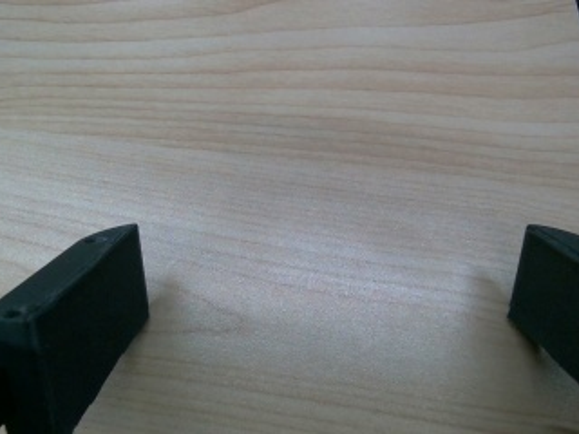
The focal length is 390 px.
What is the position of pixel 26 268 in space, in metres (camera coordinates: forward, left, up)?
(0.105, 0.070, -0.014)

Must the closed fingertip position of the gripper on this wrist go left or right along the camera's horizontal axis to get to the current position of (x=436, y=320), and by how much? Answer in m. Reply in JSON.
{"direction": "right", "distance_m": 0.026}

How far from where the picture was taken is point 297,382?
0.092 meters

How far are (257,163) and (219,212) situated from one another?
0.019 metres

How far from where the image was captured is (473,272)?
0.338 ft

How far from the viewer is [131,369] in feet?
0.307

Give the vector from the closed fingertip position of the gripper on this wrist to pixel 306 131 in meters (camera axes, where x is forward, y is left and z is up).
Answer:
(0.012, 0.005, 0.034)

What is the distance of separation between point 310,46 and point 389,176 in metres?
0.060

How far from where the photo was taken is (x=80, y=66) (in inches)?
5.47

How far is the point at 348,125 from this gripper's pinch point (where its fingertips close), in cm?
3.9

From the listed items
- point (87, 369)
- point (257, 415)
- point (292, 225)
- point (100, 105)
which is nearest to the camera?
point (87, 369)

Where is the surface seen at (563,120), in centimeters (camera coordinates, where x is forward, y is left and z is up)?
(12.5, -8.9, 3.1)

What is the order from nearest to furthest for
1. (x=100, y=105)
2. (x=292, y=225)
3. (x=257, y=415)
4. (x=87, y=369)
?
(x=87, y=369) → (x=257, y=415) → (x=292, y=225) → (x=100, y=105)

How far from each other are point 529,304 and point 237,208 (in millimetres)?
75

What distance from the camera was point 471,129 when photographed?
124 mm

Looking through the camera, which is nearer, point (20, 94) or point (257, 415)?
point (257, 415)

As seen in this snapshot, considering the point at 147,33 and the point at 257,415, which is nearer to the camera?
the point at 257,415

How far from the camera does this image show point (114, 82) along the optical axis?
0.443 feet

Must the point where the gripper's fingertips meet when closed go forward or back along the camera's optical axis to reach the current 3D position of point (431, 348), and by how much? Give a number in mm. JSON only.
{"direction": "back", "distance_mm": 17}

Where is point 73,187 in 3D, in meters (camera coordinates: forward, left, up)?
(0.116, 0.064, 0.009)

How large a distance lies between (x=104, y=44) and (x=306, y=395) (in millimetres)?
137

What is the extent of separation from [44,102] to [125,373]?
0.095m

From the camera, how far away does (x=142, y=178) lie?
0.385 feet

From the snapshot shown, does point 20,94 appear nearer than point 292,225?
No

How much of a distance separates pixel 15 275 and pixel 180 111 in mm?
67

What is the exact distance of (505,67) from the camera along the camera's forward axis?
13.5 cm

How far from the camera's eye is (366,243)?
10.7 cm
